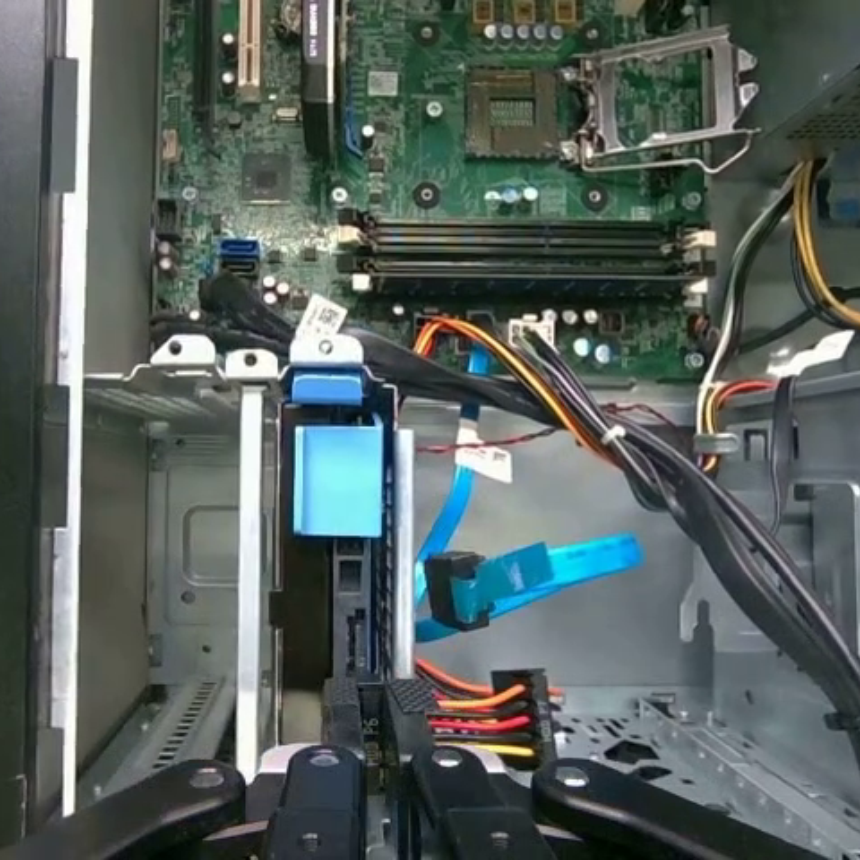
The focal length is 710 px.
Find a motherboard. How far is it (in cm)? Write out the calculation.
Pixel: (369, 156)
Edge pixels: (160, 191), (705, 191)
Apparent span = 705 − 160 = 545 px
True span ≈ 24.2 cm
Distance from the camera = focal length × true span ÷ apparent span = 710 × 24.2 ÷ 545 = 31.5 cm
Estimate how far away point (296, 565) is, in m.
0.173
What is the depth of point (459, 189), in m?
0.315
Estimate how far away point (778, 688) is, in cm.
26.8
